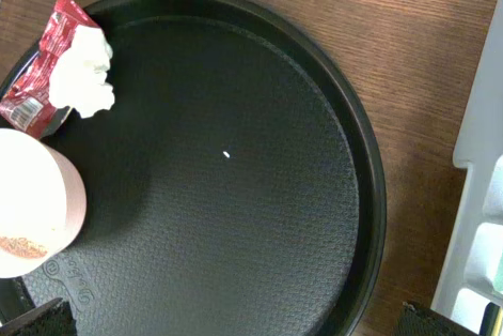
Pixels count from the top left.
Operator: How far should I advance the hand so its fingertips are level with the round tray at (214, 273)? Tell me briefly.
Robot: Approx. 16.6cm.
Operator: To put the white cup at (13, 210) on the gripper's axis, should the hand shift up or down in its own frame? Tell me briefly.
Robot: Move the gripper down.
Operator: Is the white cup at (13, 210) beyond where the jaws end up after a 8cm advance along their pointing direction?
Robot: yes
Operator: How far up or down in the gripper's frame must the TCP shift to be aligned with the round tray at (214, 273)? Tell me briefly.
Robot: Go 11.3cm down.
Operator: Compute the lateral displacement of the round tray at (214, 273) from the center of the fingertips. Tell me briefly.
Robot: I'd say 1.8cm to the left.
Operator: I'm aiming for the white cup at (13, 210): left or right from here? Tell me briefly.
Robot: I'd say left.
